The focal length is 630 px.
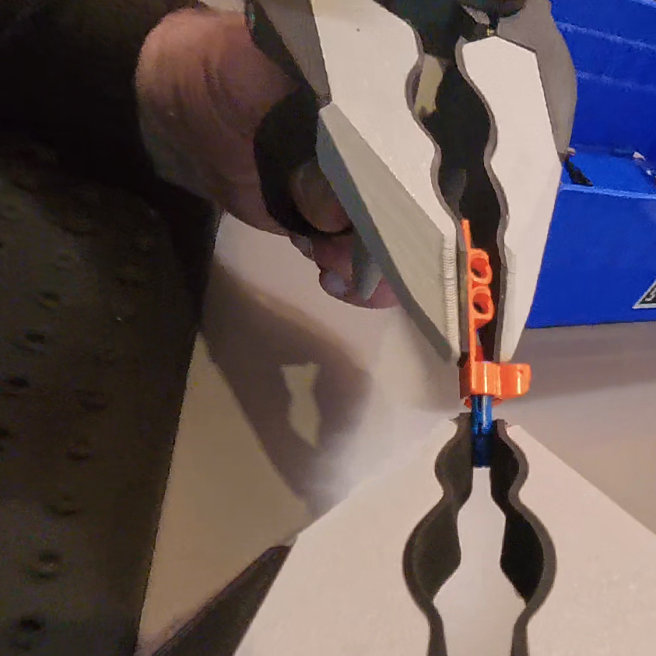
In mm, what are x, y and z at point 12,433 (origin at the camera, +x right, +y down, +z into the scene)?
(-101, 39, 237)

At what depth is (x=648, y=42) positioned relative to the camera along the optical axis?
0.483m

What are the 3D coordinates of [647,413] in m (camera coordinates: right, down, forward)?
(0.188, 0.047, 0.339)

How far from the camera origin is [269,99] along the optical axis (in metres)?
0.241

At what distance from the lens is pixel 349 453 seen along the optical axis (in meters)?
0.282

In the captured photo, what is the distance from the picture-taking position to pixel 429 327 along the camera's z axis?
0.465 feet

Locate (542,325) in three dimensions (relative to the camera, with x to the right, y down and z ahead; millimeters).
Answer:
(128, -2, 363)

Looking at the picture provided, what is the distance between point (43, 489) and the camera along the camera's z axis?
0.225 m

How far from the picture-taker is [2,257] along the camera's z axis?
0.291 metres

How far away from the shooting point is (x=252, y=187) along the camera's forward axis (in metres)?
0.279

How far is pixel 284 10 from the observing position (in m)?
0.176

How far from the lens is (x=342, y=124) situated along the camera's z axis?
159mm
